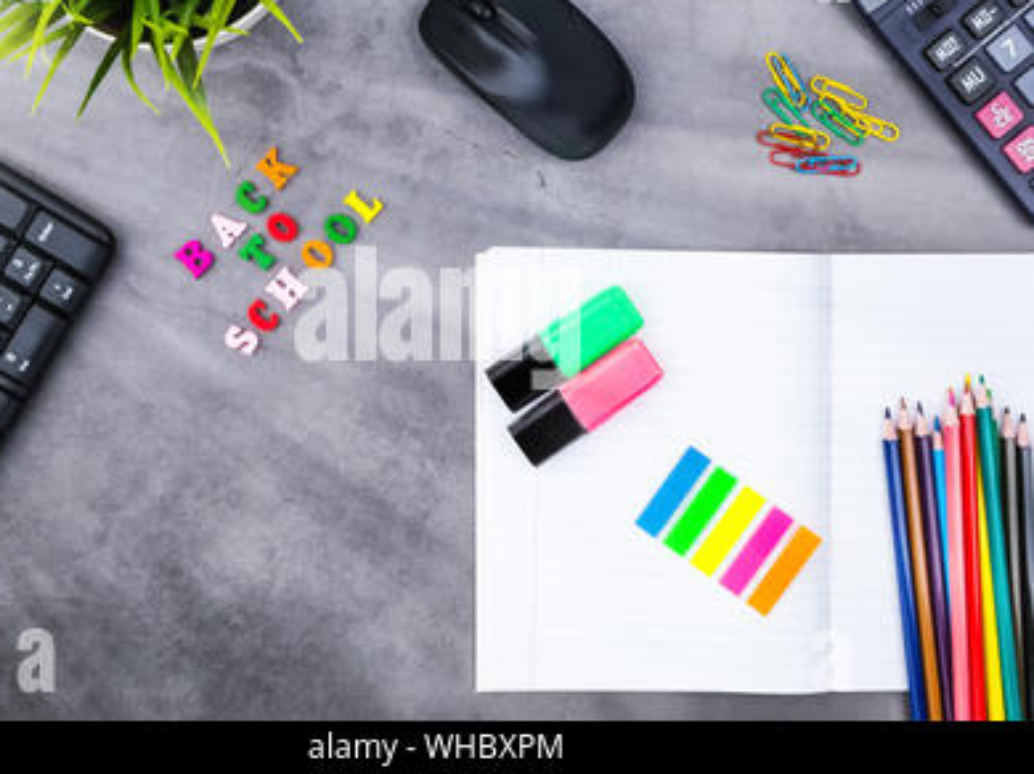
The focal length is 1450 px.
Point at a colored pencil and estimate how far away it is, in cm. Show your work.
Location: (998, 552)
Edge pixels: (982, 380), (1014, 719)
Apparent size = √((1014 - 982)² + (719 - 380)²) = 341 px
Physical size ≈ 15.5 cm
Distance = focal length × physical size / apparent size = 1450 × 15.5 / 341 = 65.9 cm
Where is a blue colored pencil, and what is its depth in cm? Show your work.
Location: (902, 571)
Edge pixels: (886, 409), (918, 719)
Apparent size = √((918 - 886)² + (719 - 409)²) = 312 px
Physical size ≈ 14.2 cm
Distance = focal length × physical size / apparent size = 1450 × 14.2 / 312 = 66.0 cm
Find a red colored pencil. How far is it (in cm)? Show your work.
Location: (971, 552)
Edge pixels: (966, 390), (979, 719)
Apparent size = √((979 - 966)² + (719 - 390)²) = 329 px
Physical size ≈ 15.0 cm
Distance = focal length × physical size / apparent size = 1450 × 15.0 / 329 = 66.1 cm
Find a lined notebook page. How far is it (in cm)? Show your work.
Location: (608, 478)
Edge pixels: (613, 685), (698, 255)
Apparent size = √((698 - 613)² + (685 - 255)²) = 438 px
Physical size ≈ 20.1 cm
Distance = focal length × physical size / apparent size = 1450 × 20.1 / 438 = 66.5 cm
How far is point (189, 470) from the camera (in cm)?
67.2
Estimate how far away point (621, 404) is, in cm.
65.1
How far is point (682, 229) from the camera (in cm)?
66.5
